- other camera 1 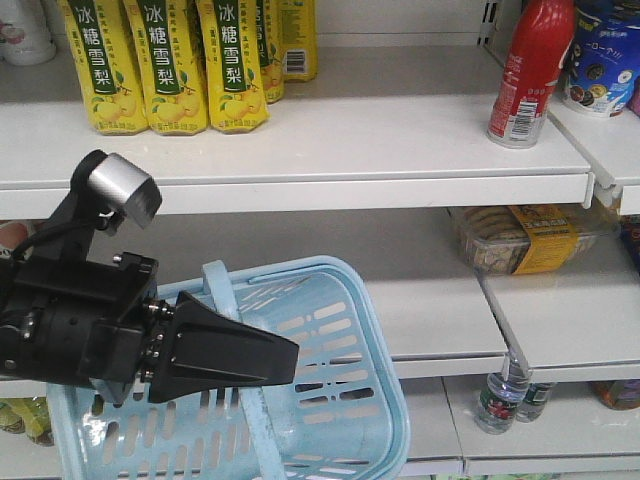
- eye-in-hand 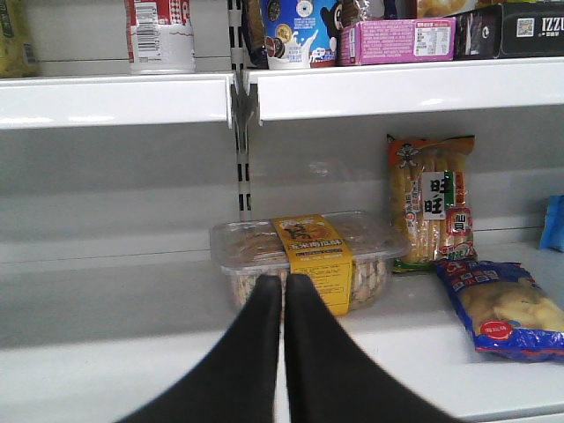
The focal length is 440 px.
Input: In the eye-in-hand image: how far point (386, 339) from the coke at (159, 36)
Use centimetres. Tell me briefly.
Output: approx 38.8 cm
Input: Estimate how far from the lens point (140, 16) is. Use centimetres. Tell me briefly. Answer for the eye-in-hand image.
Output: It's roughly 32.6 cm from the lens.
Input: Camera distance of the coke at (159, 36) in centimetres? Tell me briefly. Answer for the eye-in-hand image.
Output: 32.8 cm from the camera.
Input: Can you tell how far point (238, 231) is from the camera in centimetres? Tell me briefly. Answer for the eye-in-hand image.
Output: Its depth is about 59.5 cm.
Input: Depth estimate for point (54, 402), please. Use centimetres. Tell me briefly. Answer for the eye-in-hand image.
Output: Point (54, 402) sits about 42.1 cm away.
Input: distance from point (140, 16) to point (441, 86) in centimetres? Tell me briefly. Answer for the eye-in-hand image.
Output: Estimated: 22.3 cm.
